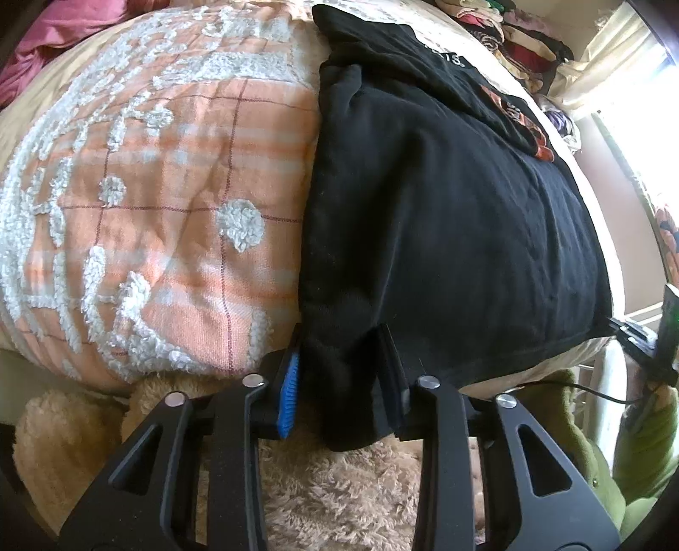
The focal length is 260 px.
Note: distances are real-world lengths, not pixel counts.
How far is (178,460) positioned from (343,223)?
11.2cm

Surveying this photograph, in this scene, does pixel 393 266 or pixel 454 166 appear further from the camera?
pixel 454 166

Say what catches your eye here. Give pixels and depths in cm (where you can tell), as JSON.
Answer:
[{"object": "pale curtain", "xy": [610, 55]}, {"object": "beige shaggy plush mass", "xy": [339, 487], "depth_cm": 7.8}]

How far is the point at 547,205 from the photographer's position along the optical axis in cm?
19.9

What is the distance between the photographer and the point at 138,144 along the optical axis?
100 millimetres

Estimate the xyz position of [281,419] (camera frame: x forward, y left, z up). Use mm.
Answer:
(67, 17, -44)

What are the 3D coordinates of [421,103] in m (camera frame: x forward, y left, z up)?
(0.167, -0.065, 0.131)

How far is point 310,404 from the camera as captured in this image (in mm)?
100

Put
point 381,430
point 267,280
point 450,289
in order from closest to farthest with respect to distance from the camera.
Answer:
point 381,430 → point 267,280 → point 450,289

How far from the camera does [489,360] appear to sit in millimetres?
149

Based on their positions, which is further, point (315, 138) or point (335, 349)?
point (315, 138)

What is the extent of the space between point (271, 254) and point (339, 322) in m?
0.043

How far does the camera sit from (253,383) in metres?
0.075

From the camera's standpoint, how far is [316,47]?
18.7cm

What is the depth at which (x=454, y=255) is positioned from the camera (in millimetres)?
139

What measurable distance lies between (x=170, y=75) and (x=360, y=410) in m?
0.246

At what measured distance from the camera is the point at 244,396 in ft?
0.227

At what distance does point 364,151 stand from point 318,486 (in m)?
0.156
